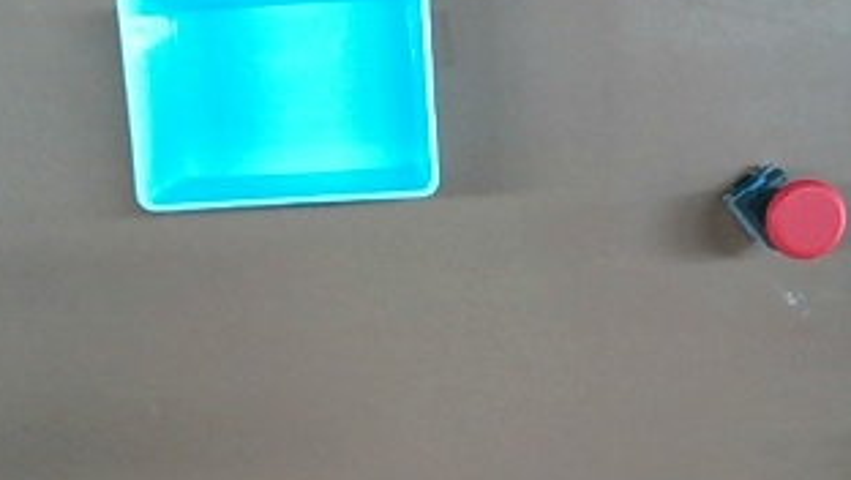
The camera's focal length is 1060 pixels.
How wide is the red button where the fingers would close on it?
4.0 cm
